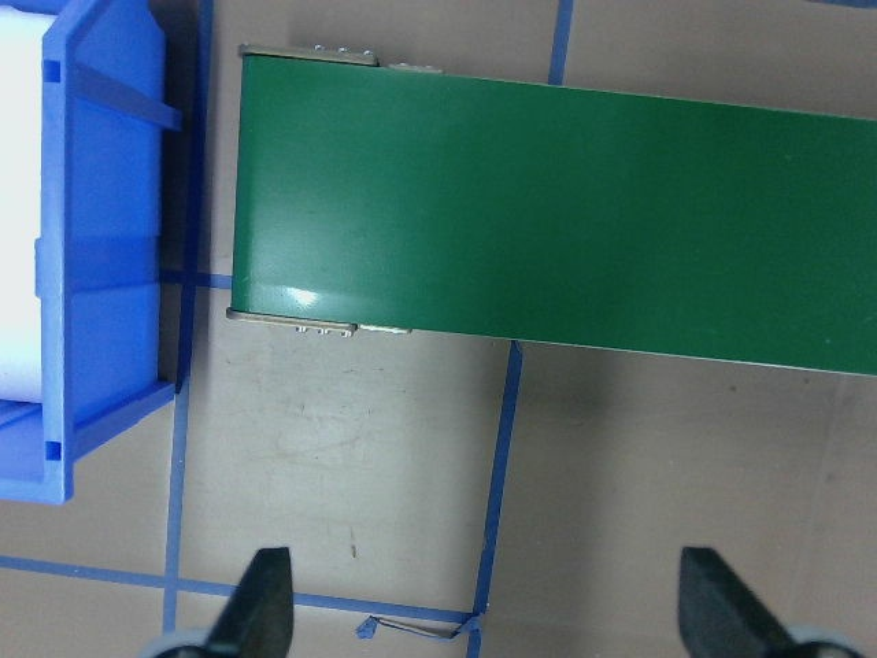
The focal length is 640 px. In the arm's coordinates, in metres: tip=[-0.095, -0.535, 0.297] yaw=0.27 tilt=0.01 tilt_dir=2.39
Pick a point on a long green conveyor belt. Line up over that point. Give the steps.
Long green conveyor belt: at (409, 199)
Going straight down, the gripper lands at: (464, 366)
Gap right in the image ≈ -0.032 m
Gap up in the image ≈ 0.114 m
Image right, in the arm's axes = (cos(yaw), sin(yaw)) = (cos(0.27), sin(0.27)) = (0.964, 0.267)
Image up, in the arm's axes = (-sin(yaw), cos(yaw)) = (-0.267, 0.964)
Move = gap right × image right + gap up × image up = -0.032 × (0.964, 0.267) + 0.114 × (-0.267, 0.964) = (-0.061, 0.101) m
Goal = tip + move = (-0.095, -0.535) + (-0.061, 0.101) = (-0.156, -0.434) m
Distance to move = √((-0.061)² + 0.101²) = 0.118 m
Already lined up (within 0.02 m)? 0.118 ≥ 0.02, so no
